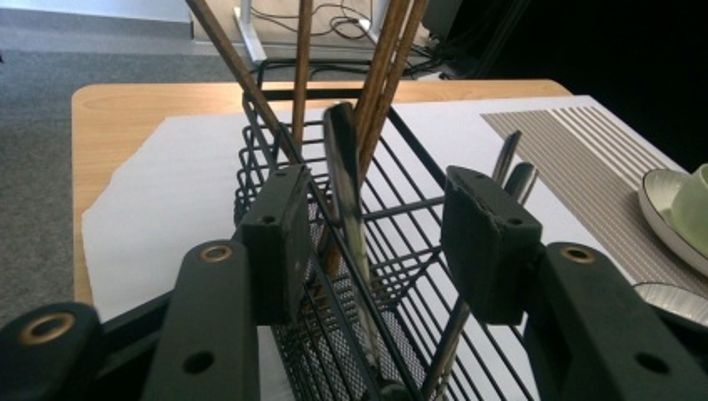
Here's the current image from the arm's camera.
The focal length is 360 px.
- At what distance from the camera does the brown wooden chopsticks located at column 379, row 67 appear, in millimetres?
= 194
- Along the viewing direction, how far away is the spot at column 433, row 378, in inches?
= 6.4
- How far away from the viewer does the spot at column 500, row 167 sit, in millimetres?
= 138
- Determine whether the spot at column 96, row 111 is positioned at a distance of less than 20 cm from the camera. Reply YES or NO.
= NO
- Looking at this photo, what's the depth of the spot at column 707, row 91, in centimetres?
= 106.4
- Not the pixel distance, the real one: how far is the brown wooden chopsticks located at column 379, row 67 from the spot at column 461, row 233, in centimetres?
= 12.7
